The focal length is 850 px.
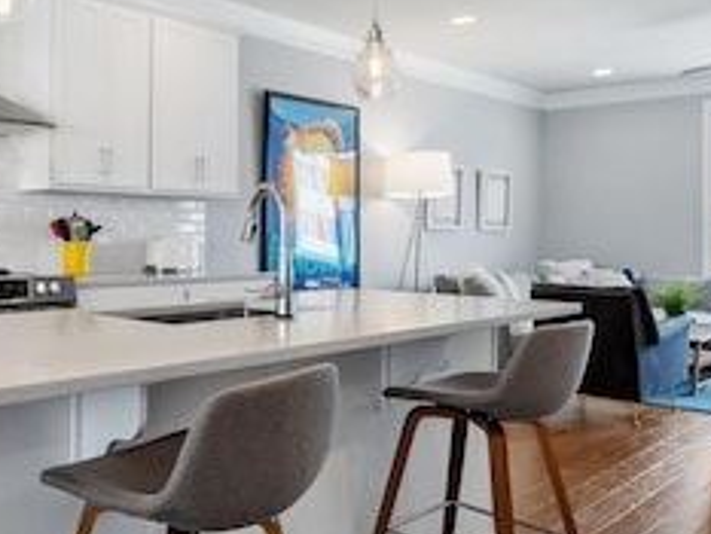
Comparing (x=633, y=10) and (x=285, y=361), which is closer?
(x=285, y=361)

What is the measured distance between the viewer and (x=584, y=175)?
9276 mm

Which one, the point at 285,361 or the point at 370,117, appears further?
the point at 370,117

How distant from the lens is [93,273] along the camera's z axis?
4.55 metres

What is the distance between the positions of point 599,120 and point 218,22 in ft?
16.9

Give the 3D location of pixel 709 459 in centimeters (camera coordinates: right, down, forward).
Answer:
(165, 94, 483)

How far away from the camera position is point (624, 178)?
9073 mm

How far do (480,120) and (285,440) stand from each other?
7.17m

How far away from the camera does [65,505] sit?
5.49 ft

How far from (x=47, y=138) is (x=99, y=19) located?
714mm

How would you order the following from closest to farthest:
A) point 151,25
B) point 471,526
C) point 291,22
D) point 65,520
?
point 65,520
point 471,526
point 151,25
point 291,22

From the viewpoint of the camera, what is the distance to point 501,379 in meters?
2.25

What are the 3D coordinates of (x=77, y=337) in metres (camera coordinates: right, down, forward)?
(-0.64, 0.16, 1.86)

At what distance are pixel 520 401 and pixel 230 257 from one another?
3.47 metres

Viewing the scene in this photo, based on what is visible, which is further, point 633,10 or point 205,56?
point 633,10

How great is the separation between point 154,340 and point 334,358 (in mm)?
739

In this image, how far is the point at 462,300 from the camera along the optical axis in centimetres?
321

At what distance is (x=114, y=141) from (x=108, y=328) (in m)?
2.50

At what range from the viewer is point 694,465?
4.69 metres

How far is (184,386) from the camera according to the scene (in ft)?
6.53

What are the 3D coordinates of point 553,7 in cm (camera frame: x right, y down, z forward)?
(119, -168, 587)

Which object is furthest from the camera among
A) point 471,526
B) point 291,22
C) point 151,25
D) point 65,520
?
point 291,22

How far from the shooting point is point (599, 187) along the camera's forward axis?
30.2 ft
